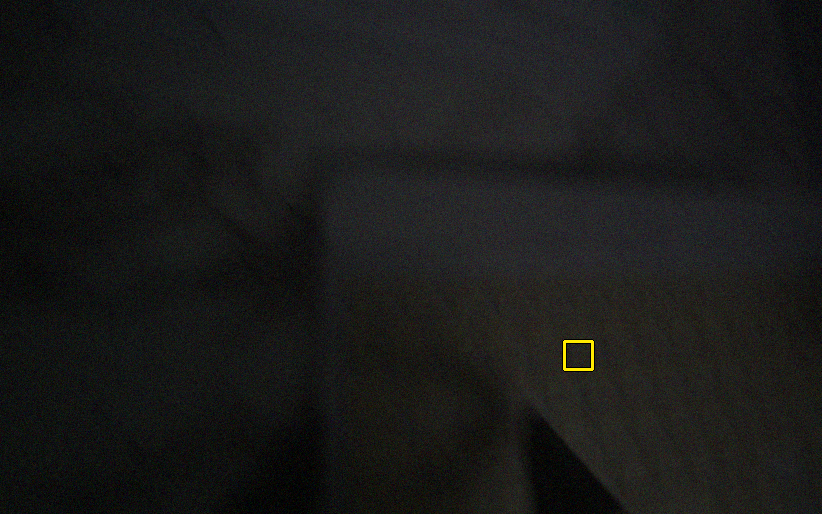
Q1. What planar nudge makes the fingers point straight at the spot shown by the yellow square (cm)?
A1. Right by 6 centimeters and up by 1 centimeter.

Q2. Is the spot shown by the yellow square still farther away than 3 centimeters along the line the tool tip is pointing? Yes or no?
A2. No.

